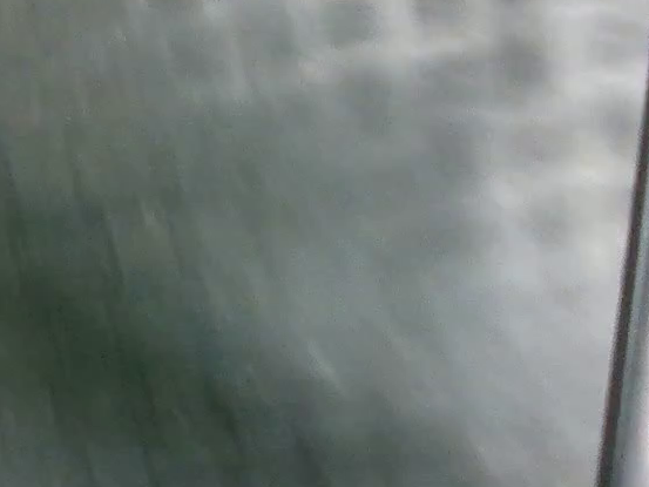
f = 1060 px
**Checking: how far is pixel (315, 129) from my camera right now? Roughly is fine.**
149 millimeters

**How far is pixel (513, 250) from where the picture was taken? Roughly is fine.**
155 millimeters

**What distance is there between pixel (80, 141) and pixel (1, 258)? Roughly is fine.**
20 millimeters

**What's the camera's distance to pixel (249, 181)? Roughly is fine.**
149 millimeters

